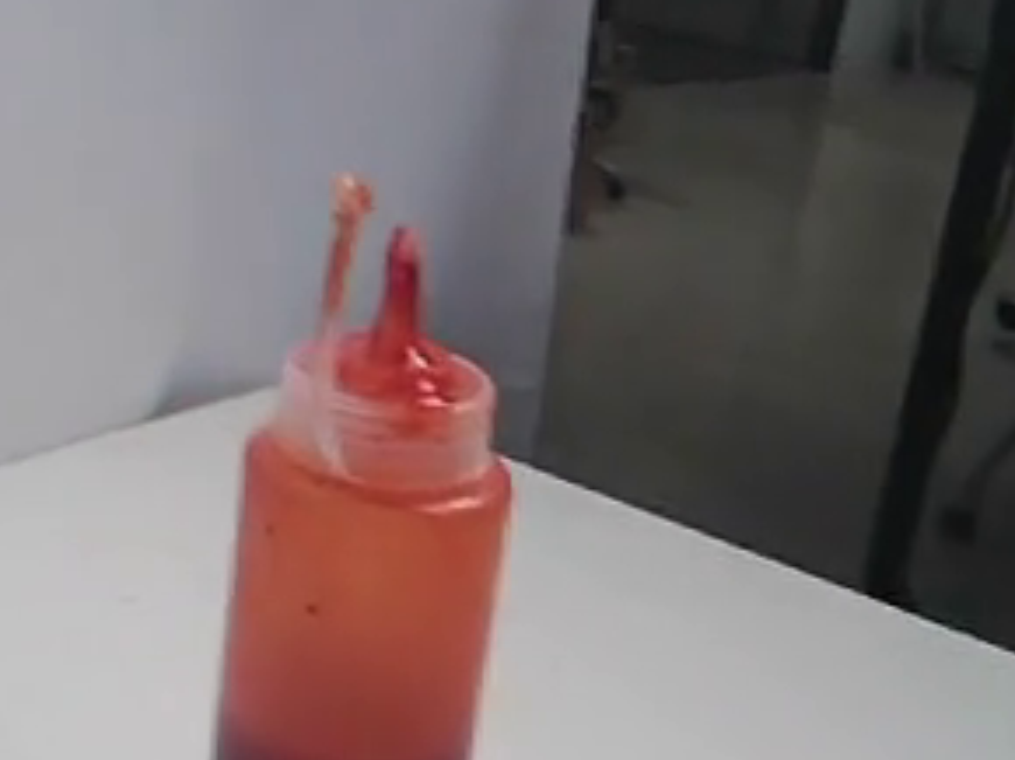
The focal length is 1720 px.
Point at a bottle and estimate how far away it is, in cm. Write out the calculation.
Position in the image: (351, 681)
Opposite edges: (228, 595), (492, 628)
Apparent span = √((492 - 228)² + (628 - 595)²) = 266 px
Real span ≈ 6.5 cm
Depth = focal length · real span / apparent span = 1720 · 6.5 / 266 = 42.0 cm
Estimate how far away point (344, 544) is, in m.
0.398
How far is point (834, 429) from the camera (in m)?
2.860
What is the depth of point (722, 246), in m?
3.835
